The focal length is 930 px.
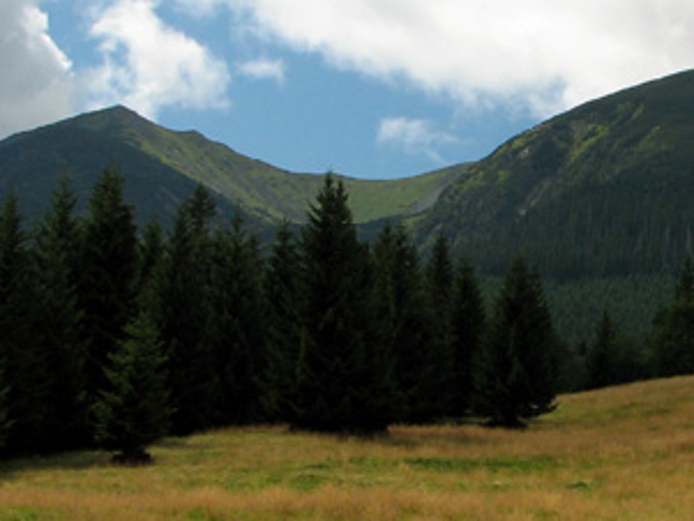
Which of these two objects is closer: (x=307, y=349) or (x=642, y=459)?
(x=642, y=459)

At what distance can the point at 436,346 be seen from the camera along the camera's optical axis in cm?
6194

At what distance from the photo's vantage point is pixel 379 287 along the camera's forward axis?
52.5 metres

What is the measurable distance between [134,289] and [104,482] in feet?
87.2

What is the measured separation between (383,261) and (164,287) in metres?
16.4

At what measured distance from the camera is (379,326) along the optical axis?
4501cm

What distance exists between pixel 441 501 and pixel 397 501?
1344 millimetres

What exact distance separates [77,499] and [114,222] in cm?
3364

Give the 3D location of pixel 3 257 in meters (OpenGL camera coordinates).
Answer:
(-17.93, 0.16, -49.17)

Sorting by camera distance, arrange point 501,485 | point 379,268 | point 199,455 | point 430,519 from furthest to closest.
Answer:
1. point 379,268
2. point 199,455
3. point 501,485
4. point 430,519

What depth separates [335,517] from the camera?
76.1ft

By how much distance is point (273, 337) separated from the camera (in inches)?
2122

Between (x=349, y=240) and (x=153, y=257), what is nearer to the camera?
(x=349, y=240)

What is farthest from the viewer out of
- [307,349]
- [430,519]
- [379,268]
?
[379,268]

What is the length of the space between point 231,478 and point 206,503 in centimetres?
674

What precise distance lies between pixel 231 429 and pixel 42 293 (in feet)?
39.4

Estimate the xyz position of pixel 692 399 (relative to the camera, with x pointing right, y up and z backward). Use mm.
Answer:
(23024, -9295, -60899)

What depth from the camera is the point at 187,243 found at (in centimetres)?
5476

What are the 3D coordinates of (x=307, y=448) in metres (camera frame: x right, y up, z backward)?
(-1.56, -7.61, -37.52)

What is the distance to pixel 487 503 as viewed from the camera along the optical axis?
25.5 m

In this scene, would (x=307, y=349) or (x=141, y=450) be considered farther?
(x=307, y=349)

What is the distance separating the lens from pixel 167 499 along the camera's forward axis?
23795 mm

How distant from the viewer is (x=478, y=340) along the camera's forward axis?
68.2 m
